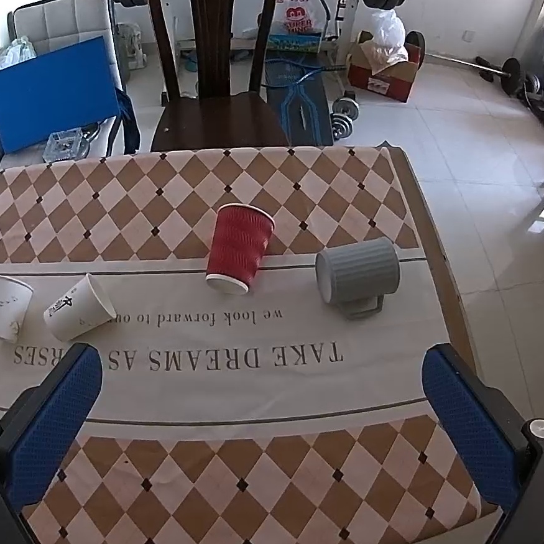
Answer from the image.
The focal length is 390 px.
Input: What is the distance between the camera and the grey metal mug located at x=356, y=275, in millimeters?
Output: 509 mm
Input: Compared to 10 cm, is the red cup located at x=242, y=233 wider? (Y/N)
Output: N
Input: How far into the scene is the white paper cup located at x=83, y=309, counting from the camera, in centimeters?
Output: 47.5 cm
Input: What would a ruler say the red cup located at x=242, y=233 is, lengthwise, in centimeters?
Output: 12.8 cm
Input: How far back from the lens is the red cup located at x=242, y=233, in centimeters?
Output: 54.2 cm
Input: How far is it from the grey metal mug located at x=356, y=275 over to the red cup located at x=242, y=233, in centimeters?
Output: 17.0 cm
